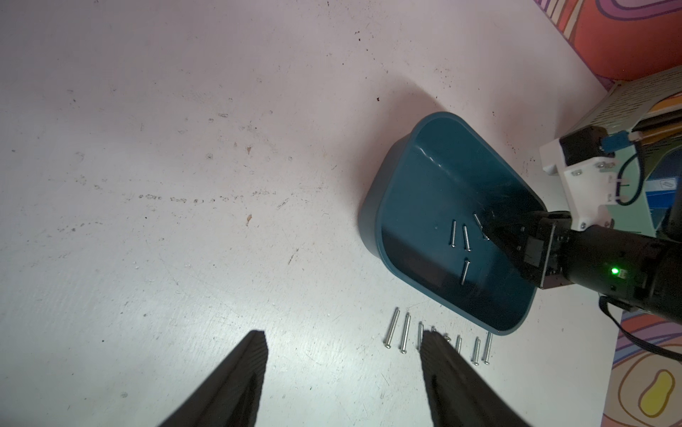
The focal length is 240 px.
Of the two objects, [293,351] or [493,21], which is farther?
[493,21]

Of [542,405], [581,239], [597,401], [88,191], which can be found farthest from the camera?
[597,401]

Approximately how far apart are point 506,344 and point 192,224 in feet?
1.516

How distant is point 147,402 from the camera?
0.667 feet

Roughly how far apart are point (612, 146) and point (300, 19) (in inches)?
13.00

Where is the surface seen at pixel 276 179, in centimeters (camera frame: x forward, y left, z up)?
(24.0, 6.5, 2.9)

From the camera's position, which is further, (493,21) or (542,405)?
(542,405)

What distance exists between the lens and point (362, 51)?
273mm

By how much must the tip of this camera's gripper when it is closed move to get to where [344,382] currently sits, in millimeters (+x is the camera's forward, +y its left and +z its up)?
(176, -4, -133)

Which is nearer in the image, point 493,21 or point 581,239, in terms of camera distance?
point 581,239

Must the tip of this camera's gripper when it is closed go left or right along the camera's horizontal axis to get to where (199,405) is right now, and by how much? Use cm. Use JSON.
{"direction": "left", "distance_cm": 3.6}

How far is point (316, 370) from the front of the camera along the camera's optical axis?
0.259 m

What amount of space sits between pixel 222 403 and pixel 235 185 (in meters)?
0.189

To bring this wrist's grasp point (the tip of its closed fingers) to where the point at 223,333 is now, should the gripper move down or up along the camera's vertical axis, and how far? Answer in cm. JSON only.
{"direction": "down", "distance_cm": 5.8}

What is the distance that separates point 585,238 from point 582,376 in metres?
0.420

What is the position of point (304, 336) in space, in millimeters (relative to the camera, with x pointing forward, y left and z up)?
(254, 38, -125)

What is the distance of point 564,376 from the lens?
434 millimetres

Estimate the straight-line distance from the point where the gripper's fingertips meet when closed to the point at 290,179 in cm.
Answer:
17.7

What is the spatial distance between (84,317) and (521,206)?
0.465 m

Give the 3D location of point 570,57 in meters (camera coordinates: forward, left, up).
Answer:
(0.428, -0.413, 0.257)

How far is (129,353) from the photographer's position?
0.650 ft

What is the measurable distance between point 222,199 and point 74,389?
0.574 ft

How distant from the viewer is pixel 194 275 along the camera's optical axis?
21.5 centimetres

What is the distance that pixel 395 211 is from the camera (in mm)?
290

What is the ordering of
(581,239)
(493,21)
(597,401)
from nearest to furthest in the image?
(581,239), (493,21), (597,401)

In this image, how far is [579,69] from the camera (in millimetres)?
441

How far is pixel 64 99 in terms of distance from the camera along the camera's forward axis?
18.1 cm
